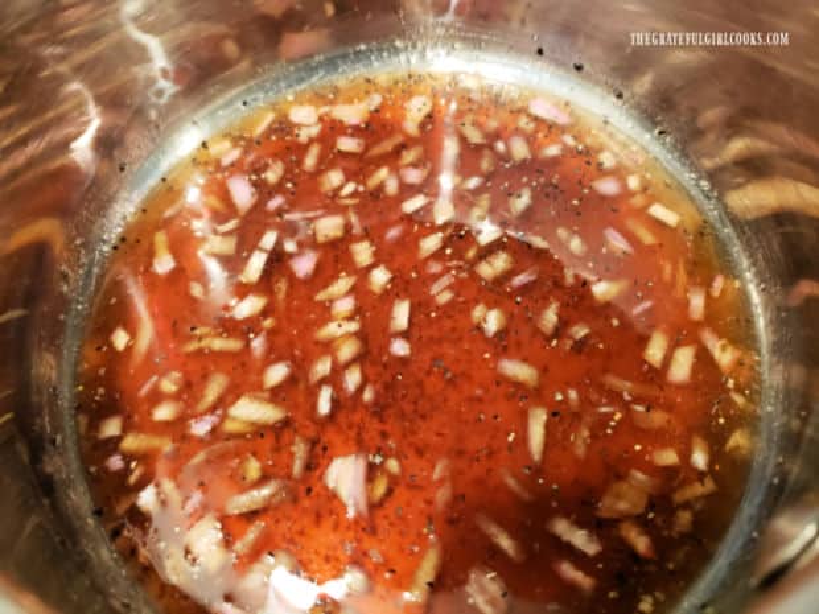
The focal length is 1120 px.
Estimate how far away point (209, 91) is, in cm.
31.6
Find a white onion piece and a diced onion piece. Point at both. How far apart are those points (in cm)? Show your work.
White onion piece: at (349, 482), depth ~ 25.3 cm
Diced onion piece: at (255, 498), depth ~ 25.3 cm
Gap across the image ~ 2.1 cm
Depth gap = 25.3 - 25.3 = 0.0 cm
Straight-line distance = sqrt(gap across the image**2 + depth gap**2) = sqrt(2.1**2 + 0.0**2) = 2.1 cm
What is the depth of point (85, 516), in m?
0.261
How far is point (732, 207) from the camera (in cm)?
30.0
